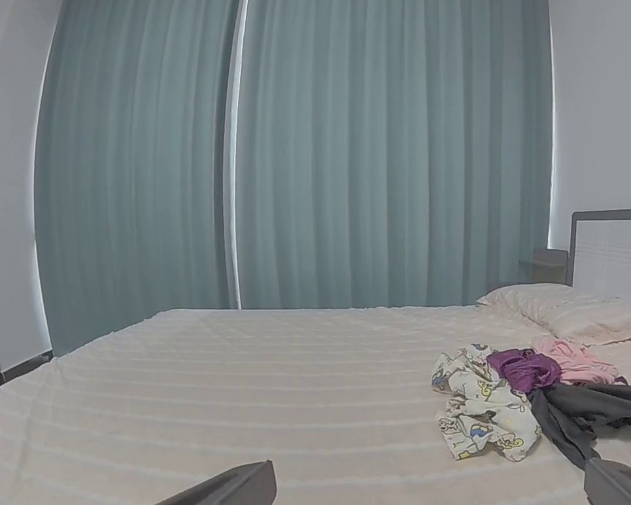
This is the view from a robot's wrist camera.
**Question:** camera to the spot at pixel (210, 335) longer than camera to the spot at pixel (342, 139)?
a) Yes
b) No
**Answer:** b

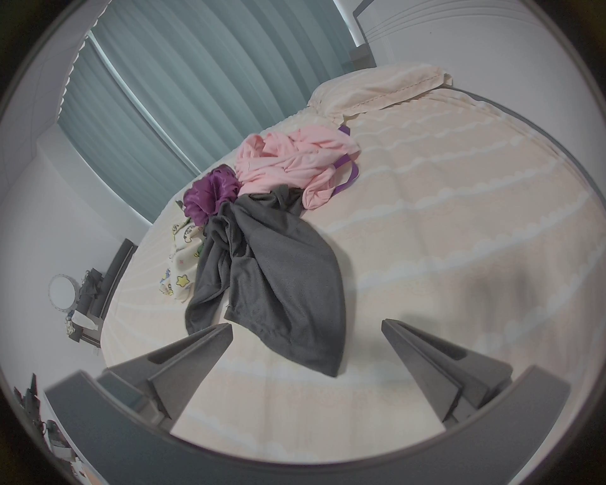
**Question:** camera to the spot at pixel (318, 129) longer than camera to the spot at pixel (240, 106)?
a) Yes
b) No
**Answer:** b

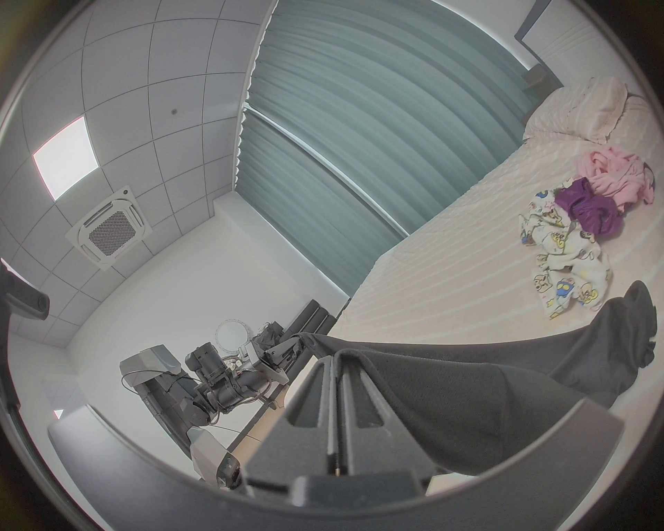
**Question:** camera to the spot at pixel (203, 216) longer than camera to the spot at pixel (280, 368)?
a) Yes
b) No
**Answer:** a

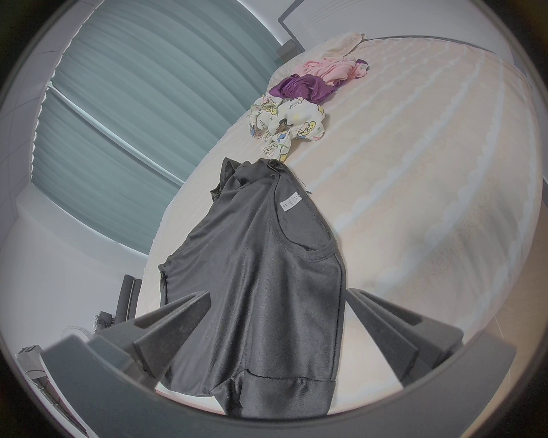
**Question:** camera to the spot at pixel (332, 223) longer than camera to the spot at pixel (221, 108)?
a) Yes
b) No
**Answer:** b

